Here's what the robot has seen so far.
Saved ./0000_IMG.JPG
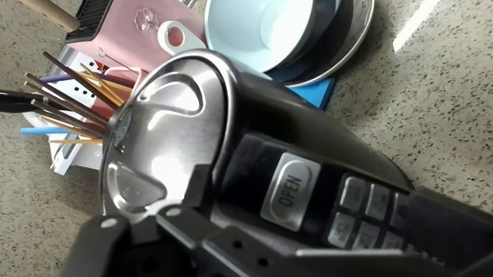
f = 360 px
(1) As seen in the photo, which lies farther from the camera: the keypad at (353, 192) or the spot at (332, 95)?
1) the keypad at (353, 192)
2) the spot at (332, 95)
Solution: 2
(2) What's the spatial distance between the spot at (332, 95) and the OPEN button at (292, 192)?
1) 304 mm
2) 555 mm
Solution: 1
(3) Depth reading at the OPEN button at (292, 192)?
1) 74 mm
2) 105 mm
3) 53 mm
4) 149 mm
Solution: 4
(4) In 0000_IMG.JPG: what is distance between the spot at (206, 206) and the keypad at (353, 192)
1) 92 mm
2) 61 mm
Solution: 2
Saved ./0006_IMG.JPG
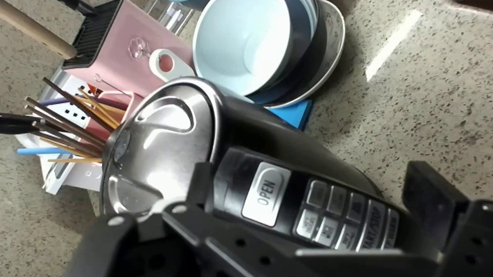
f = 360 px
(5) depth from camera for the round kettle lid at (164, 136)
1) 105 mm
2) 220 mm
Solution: 2
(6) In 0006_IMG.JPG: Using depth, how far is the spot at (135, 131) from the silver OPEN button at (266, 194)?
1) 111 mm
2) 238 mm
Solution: 1
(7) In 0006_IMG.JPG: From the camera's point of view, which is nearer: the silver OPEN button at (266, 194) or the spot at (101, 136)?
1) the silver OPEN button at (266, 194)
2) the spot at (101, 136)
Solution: 1
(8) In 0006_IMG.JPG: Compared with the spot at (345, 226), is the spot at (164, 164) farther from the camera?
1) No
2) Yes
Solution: 2
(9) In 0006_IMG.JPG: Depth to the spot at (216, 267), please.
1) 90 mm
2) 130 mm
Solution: 1
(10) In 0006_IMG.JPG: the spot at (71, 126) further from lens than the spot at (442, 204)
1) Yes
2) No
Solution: 1
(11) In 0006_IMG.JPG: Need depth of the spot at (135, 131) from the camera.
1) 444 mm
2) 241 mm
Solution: 2
